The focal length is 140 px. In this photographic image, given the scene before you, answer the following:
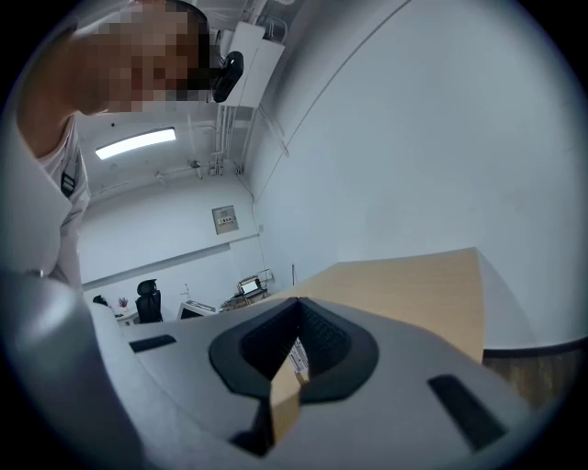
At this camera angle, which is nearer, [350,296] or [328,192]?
[350,296]

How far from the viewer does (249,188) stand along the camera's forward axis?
113.13 inches

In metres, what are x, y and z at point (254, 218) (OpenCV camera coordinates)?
(-0.909, -0.320, 2.902)

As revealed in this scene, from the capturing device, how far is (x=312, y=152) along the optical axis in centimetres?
112.3

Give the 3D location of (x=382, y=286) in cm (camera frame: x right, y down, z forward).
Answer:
(37.4, 23.5, 52.4)

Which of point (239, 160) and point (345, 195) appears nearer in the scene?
point (345, 195)

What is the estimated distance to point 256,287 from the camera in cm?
240.8

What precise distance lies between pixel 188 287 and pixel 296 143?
299.7 cm

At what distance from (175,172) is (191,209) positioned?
2.576 ft

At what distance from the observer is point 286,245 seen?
202.6cm

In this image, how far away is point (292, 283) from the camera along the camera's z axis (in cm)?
219.2

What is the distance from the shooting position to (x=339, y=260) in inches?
47.23

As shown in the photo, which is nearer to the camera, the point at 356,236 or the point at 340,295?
the point at 340,295

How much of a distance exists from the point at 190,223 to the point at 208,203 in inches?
20.92

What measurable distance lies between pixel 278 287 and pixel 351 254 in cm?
220.6

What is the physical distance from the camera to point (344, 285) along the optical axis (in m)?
0.699

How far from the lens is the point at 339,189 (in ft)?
3.308
